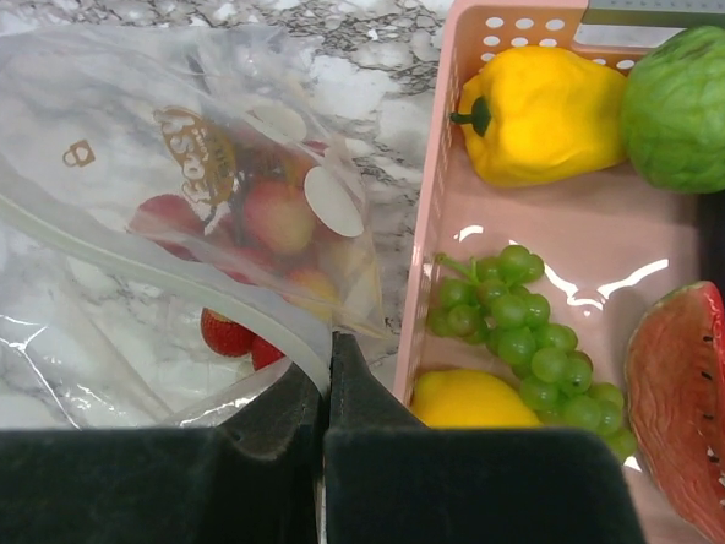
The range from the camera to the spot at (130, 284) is 348 mm.
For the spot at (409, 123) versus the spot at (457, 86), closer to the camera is the spot at (457, 86).
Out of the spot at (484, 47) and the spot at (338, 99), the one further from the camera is the spot at (338, 99).
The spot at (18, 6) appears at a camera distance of 379 mm.
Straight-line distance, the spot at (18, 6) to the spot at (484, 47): 370 mm.
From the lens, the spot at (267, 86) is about 335 mm away.
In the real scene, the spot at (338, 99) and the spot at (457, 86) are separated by 90 mm, point to point.
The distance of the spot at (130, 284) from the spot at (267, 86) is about 174 mm.
